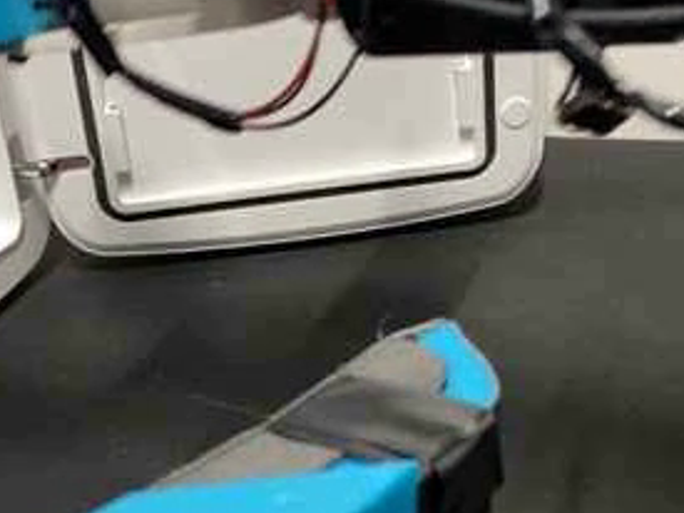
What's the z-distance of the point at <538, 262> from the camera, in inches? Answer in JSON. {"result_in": 21.9}
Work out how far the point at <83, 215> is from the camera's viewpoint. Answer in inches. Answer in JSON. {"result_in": 22.9}
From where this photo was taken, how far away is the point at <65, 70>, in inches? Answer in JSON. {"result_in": 21.9}
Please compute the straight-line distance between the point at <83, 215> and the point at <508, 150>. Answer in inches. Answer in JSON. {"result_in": 9.0}
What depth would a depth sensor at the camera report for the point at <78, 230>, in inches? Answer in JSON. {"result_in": 23.0}
